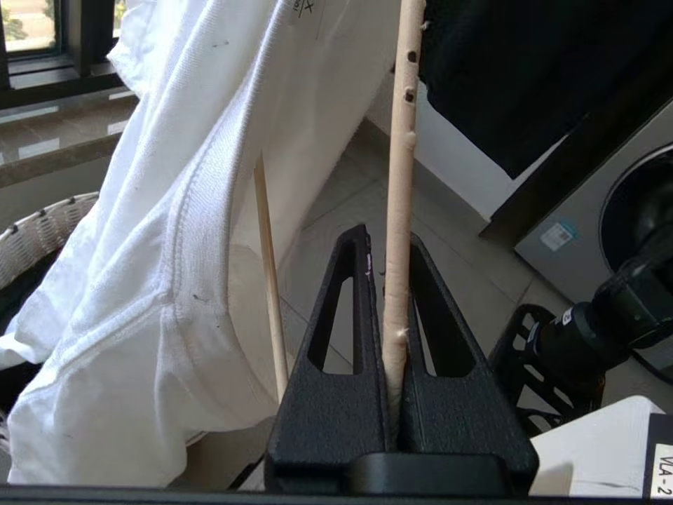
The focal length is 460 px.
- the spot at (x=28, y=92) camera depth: 75 cm
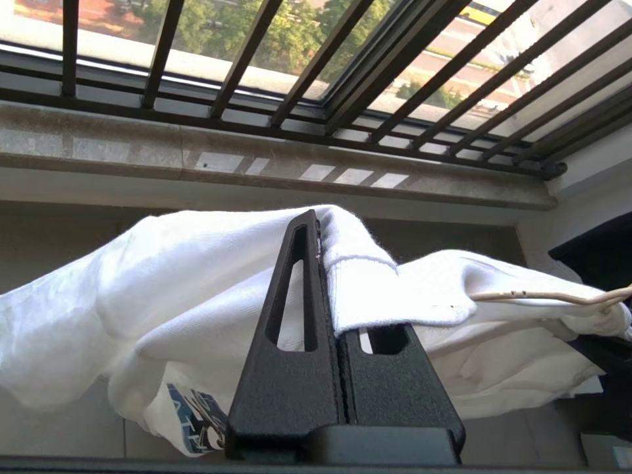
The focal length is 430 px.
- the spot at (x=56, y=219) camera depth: 96 cm
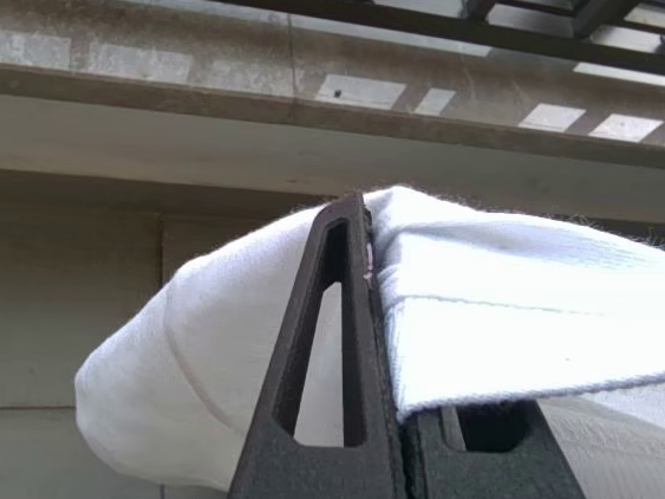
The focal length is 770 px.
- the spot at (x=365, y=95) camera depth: 82 cm
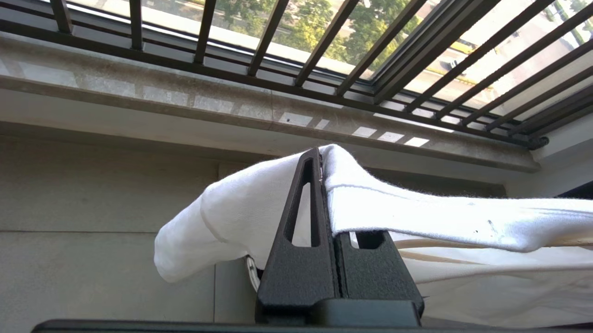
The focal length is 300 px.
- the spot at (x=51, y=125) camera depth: 77 cm
